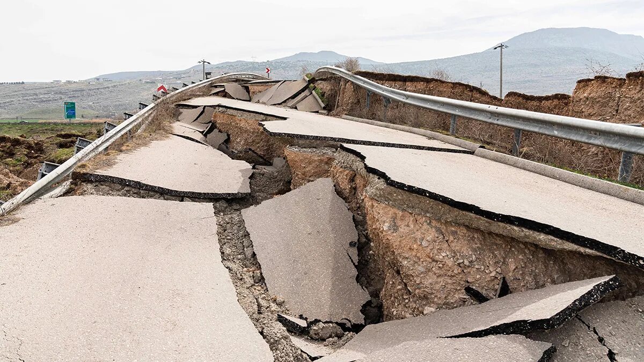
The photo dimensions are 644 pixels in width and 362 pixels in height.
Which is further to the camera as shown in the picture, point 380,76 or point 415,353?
point 380,76

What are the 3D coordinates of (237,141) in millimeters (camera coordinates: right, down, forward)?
(-1734, -815, 8898)

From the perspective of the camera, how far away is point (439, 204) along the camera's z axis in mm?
3584

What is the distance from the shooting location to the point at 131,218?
14.1ft

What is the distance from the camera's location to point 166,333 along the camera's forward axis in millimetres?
2623

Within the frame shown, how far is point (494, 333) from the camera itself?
8.17ft

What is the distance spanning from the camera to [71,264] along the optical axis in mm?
3303

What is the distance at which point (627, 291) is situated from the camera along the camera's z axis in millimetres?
2533

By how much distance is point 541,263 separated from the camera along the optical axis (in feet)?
9.96

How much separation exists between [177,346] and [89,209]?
2440 millimetres

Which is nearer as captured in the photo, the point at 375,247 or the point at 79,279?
the point at 79,279

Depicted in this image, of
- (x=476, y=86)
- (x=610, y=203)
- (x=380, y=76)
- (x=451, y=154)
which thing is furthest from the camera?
(x=380, y=76)

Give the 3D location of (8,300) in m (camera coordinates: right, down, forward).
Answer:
(-2.02, 0.77, 2.79)

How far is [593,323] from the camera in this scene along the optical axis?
2381 mm

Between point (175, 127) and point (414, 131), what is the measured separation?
17.4 ft

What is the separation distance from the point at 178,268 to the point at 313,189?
1.85m

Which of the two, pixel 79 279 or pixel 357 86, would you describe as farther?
pixel 357 86

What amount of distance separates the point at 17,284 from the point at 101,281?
52cm

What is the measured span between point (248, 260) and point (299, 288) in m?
0.58

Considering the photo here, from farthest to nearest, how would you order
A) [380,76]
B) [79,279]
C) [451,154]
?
[380,76] > [451,154] > [79,279]

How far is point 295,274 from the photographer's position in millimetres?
3750

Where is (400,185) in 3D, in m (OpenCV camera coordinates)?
(0.71, 0.04, 3.94)

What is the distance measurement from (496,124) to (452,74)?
6.50 metres
